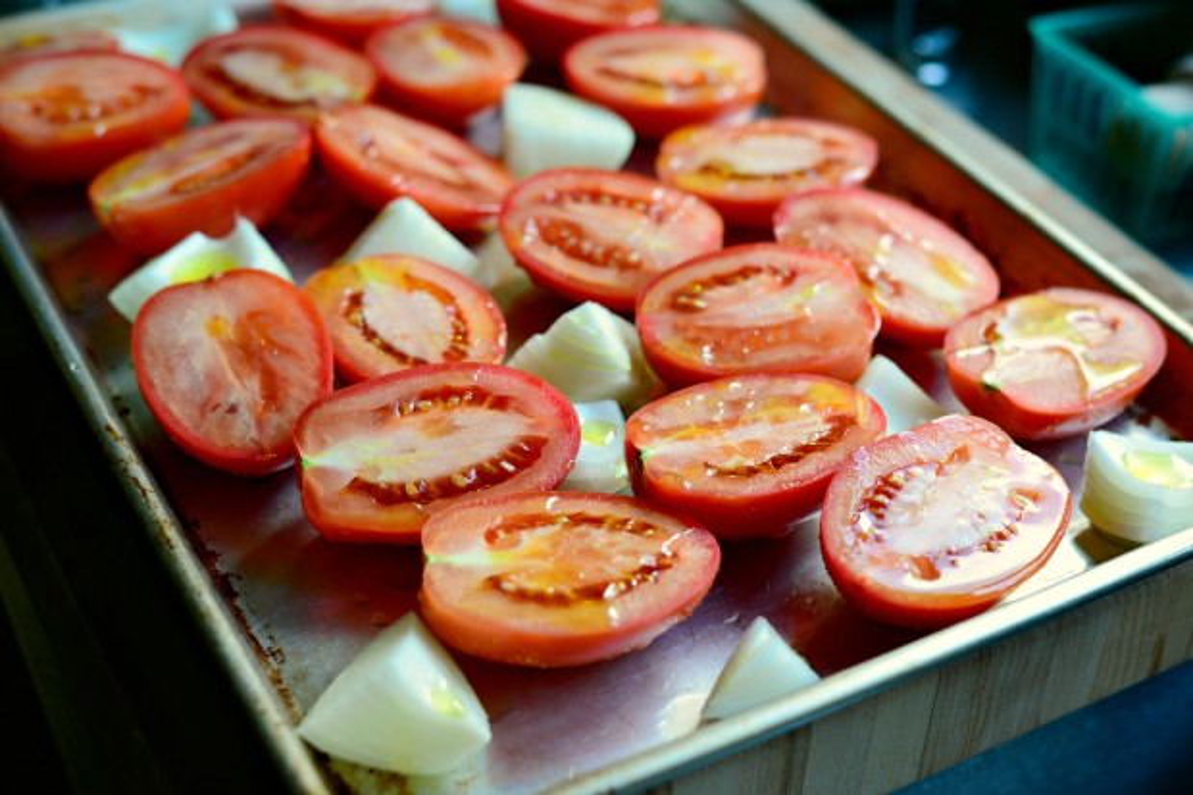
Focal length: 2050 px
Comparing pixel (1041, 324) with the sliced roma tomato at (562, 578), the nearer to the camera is the sliced roma tomato at (562, 578).
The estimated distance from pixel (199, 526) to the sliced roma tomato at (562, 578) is 106 mm.
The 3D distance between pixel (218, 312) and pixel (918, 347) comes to 196 mm.
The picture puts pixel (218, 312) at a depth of 554 mm.
